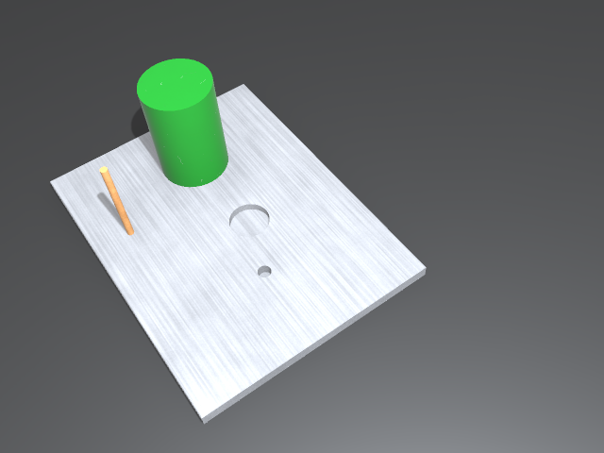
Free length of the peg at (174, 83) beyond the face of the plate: 66 mm
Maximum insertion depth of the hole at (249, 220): 5 mm
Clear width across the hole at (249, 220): 25 mm
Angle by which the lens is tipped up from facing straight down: 36°
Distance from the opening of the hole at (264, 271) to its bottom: 7 mm
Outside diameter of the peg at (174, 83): 44 mm
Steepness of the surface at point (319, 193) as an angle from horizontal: 0°
